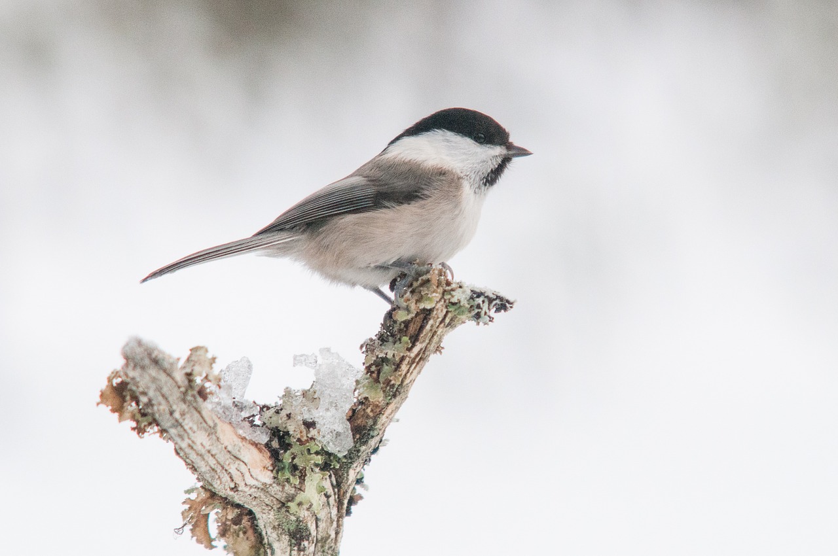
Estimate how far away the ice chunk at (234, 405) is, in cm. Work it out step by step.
Edge pixels: (241, 357), (263, 444)
Actual span ≈ 2.6 cm
Span in the image = √((263 - 241)² + (444 - 357)²) = 90 px
Focal length ≈ 16070 px
Depth = focal length × actual span / span in the image = 16070 × 2.6 / 90 = 464.2 cm
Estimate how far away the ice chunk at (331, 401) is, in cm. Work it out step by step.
Edge pixels: (323, 347), (342, 455)
Actual span ≈ 3.3 cm
Span in the image = √((342 - 323)² + (455 - 347)²) = 110 px
Depth = focal length × actual span / span in the image = 16070 × 3.3 / 110 = 482.1 cm
